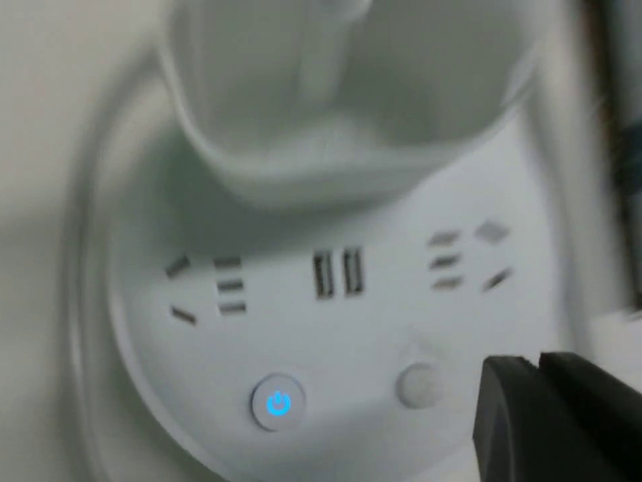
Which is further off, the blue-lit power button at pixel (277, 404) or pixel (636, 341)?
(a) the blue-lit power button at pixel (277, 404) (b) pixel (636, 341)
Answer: (b)
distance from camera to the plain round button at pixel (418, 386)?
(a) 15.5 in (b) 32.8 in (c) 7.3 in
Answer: (c)
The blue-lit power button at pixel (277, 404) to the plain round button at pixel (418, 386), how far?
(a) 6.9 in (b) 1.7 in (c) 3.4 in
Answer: (b)
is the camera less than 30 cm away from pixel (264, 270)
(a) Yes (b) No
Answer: (a)
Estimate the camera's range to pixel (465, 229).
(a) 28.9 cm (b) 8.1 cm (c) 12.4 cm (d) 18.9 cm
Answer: (d)
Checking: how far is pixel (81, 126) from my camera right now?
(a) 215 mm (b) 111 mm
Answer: (a)
